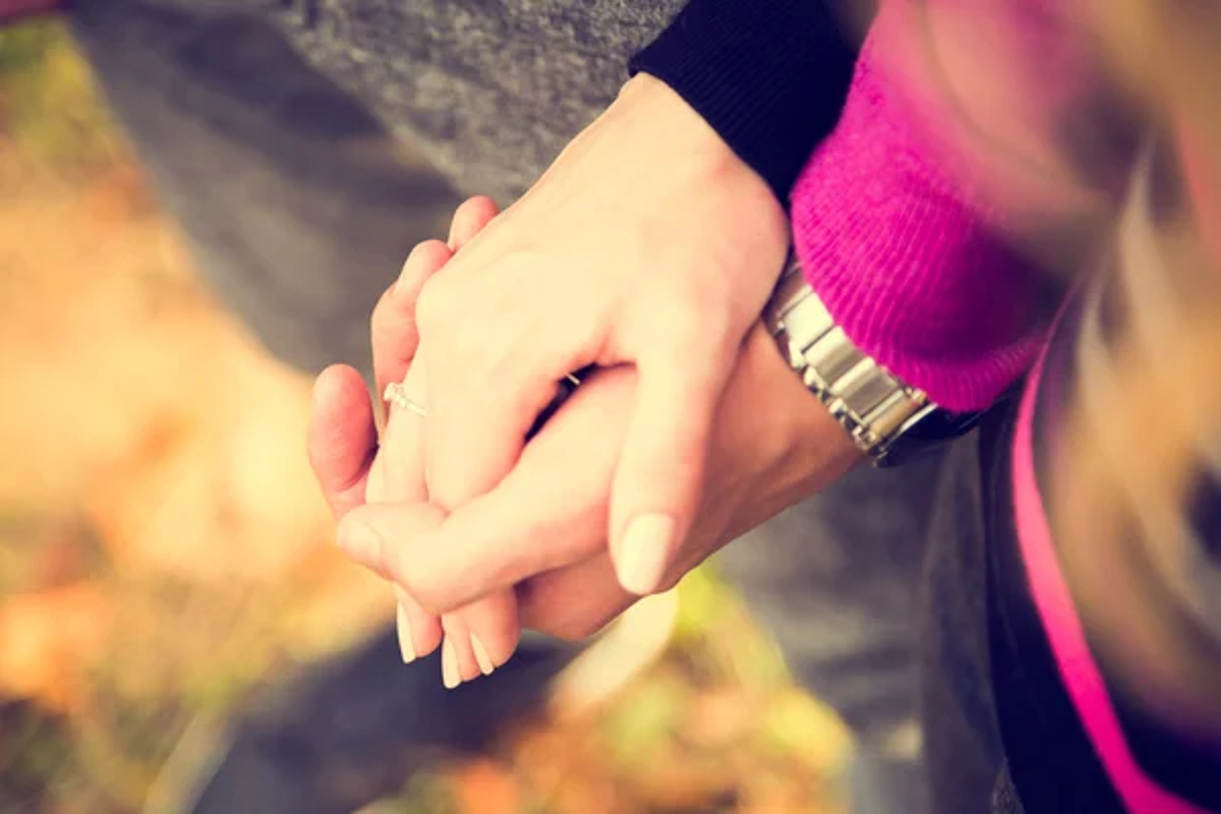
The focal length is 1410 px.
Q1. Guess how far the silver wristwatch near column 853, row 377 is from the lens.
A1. 0.396 m

